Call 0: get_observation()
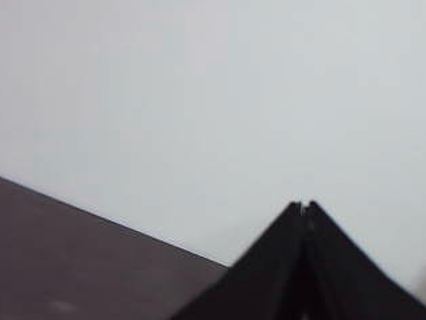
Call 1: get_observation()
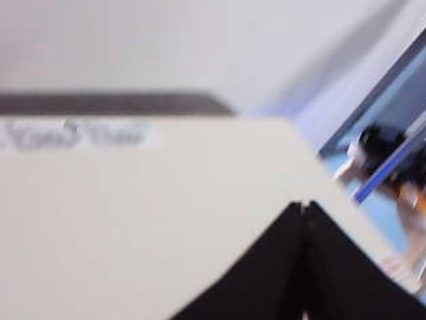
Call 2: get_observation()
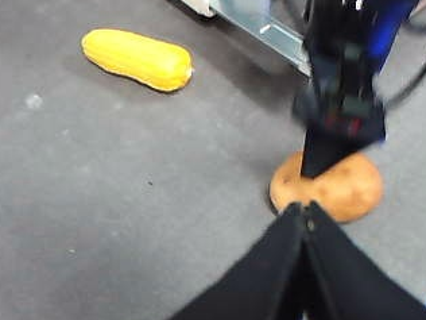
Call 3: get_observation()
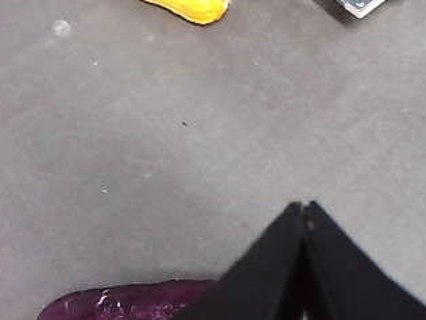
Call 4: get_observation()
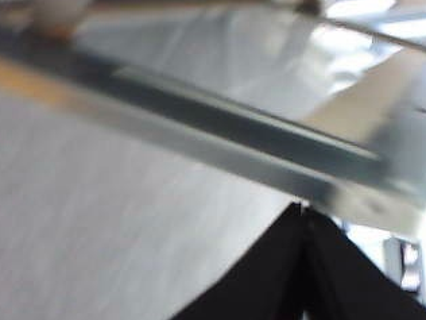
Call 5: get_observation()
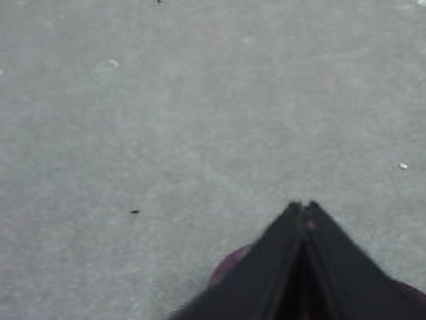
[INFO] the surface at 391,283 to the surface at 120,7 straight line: 43.5 cm
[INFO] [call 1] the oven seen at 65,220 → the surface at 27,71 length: 37.2 cm
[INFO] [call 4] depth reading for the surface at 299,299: 11.5 cm
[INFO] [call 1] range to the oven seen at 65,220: 37.4 cm
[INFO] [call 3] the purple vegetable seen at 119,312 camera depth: 43.2 cm
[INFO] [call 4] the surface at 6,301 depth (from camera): 28.0 cm
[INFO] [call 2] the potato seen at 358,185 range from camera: 49.5 cm
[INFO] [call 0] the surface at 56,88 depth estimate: 75.5 cm
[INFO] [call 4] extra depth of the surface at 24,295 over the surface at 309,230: 17.6 cm
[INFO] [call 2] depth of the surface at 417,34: 62.8 cm
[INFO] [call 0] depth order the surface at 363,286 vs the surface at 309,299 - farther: the surface at 309,299
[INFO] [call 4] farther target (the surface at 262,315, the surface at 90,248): the surface at 90,248
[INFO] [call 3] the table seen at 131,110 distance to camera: 55.7 cm
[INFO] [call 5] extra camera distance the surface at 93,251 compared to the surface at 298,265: 18.6 cm
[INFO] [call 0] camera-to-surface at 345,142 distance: 79.6 cm
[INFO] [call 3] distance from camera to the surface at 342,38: 55.1 cm
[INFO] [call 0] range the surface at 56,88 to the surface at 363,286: 70.2 cm
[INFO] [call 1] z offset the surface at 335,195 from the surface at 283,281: 47.8 cm
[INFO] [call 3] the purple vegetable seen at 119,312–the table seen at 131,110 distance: 19.1 cm
